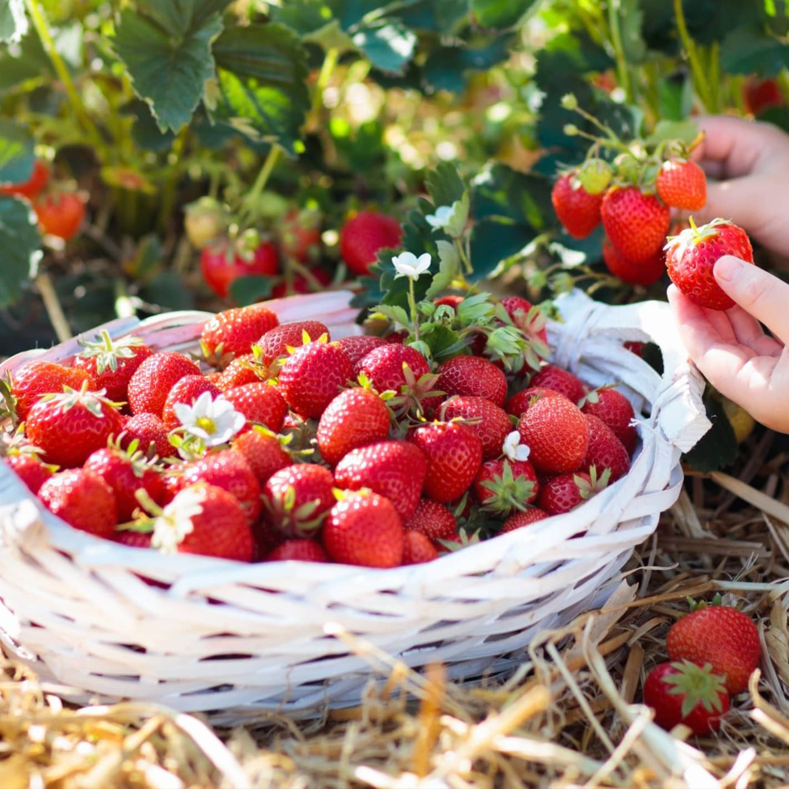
From the viewpoint, the green leaf near 262,83 is farther than the white strawberry flower near 210,419 by approximately 22.3cm.
From the viewpoint, pixel 352,238 is farther than pixel 29,375 by approximately 22.0cm.
The camera depth at the strawberry near 203,525 is 47.9cm.
